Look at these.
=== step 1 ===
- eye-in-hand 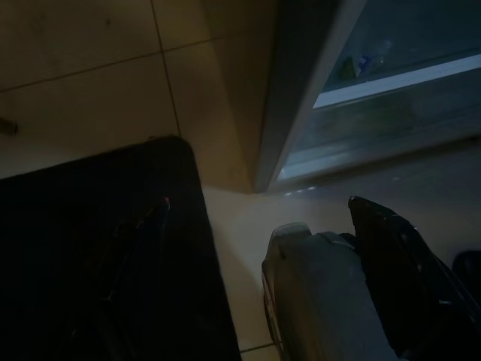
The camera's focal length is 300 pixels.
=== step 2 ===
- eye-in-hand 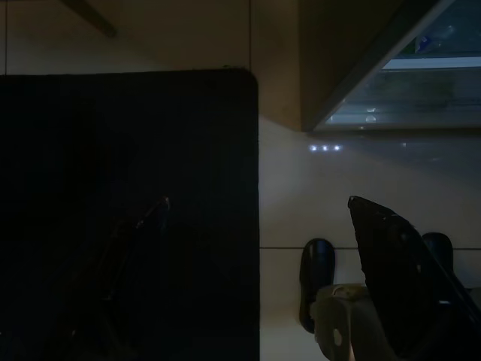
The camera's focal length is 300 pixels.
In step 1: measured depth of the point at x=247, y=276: 0.522 metres
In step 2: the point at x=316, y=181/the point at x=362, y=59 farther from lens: the point at x=316, y=181
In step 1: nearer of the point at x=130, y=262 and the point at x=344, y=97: the point at x=130, y=262
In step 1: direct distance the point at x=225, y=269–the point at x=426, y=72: 0.412 metres
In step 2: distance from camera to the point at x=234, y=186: 0.665 metres
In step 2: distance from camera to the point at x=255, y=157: 0.666 metres
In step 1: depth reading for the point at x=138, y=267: 0.080 metres
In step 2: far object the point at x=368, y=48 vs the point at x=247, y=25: the point at x=247, y=25
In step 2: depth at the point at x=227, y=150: 0.669 metres
